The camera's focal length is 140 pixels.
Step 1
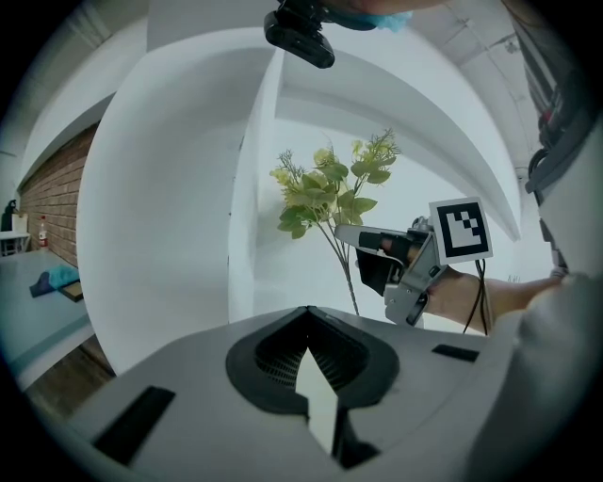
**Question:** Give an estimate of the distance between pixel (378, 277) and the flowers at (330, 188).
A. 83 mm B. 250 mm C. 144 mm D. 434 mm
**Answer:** C.

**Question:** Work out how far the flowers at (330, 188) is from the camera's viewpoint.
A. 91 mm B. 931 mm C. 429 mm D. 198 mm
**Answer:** D.

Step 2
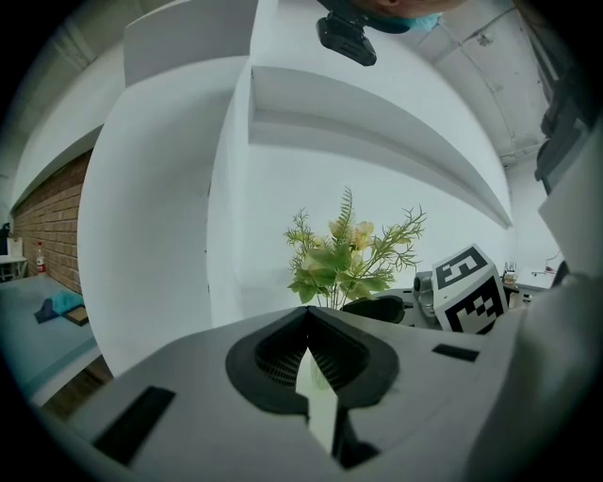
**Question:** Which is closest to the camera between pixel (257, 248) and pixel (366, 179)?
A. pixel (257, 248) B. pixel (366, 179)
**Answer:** A.

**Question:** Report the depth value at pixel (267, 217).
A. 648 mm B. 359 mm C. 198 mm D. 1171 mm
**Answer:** B.

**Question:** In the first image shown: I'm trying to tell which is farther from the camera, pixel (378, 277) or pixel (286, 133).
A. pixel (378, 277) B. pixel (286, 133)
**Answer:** B.

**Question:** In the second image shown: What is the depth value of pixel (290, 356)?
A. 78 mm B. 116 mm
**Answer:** A.

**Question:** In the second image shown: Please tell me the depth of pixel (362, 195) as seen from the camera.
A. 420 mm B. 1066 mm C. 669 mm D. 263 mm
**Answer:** A.

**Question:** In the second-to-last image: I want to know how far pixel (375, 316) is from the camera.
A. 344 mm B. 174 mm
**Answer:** A.

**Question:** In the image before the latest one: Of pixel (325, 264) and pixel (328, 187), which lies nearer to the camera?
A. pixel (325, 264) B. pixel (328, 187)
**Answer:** B.

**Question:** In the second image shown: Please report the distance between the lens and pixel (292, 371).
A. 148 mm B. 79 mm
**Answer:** B.

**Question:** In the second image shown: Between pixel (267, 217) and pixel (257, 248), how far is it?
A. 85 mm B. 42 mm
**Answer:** A.

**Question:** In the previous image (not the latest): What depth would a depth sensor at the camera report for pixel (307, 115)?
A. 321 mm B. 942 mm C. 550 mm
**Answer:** A.

